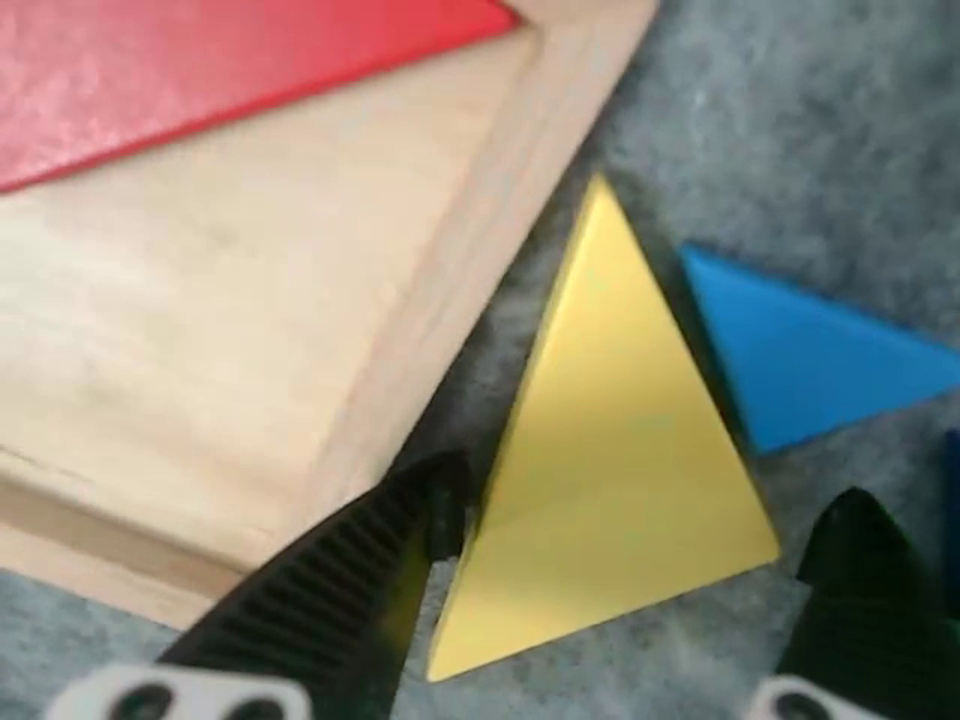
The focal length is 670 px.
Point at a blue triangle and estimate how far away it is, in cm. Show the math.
Pixel: (812, 366)
Edge pixels: (767, 450), (826, 302)
Apparent span = sqrt((826 - 767)^2 + (450 - 302)^2) = 159 px
Physical span: about 2.4 cm
Distance = focal length * physical span / apparent span = 670 * 2.4 / 159 = 10.1 cm
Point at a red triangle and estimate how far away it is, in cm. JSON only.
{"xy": [105, 78], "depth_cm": 8.6}
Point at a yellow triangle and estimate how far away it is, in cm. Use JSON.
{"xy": [621, 506], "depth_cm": 11.1}
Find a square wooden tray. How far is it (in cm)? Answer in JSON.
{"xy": [242, 303], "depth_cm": 10.2}
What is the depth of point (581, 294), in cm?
9.5
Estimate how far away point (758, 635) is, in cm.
13.2
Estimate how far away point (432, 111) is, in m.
0.09
